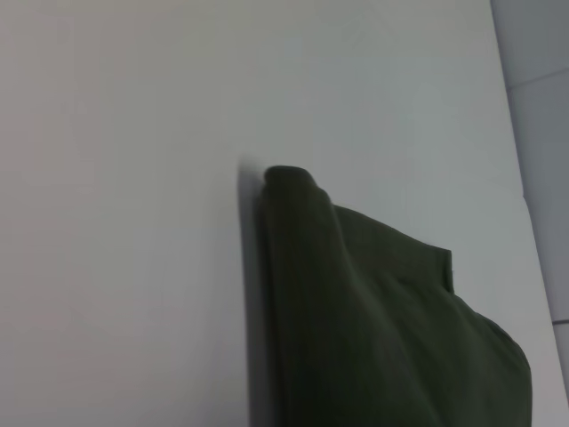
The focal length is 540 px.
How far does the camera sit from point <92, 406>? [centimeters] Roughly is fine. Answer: 14 centimeters
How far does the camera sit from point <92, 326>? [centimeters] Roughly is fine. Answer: 15 centimeters
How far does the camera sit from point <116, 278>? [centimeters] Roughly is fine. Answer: 16 centimeters
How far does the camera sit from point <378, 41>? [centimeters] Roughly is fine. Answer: 41 centimeters
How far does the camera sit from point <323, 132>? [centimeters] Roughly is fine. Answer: 30 centimeters
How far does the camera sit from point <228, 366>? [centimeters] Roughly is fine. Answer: 19 centimeters
